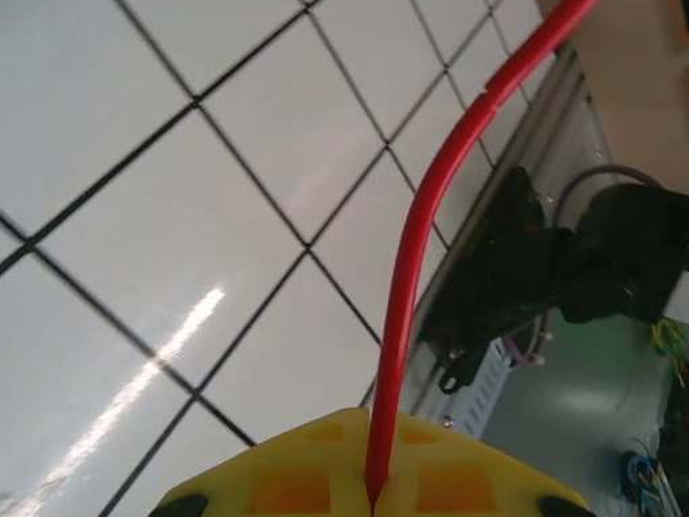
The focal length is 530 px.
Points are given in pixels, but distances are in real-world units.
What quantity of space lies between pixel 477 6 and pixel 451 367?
302 mm

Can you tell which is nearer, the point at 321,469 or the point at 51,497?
the point at 321,469

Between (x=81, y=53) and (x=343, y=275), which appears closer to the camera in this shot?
(x=81, y=53)

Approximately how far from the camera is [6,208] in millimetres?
203

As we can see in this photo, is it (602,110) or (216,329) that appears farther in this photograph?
(602,110)

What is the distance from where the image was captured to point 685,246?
0.32 m

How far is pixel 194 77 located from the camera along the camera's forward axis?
0.26 metres

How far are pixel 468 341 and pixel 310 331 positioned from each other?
14.8 cm

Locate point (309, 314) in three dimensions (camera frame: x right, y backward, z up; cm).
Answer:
(-2.0, -30.9, -3.2)

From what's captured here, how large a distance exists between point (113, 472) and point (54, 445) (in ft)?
0.09

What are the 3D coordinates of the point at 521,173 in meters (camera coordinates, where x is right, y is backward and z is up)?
(0.161, -0.473, 0.077)

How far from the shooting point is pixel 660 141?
61.8 cm

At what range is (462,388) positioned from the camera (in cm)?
41.7

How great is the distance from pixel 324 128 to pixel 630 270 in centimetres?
21.0

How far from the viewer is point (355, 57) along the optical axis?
33.6 centimetres

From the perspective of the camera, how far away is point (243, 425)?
277 millimetres

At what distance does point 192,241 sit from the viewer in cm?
25.7
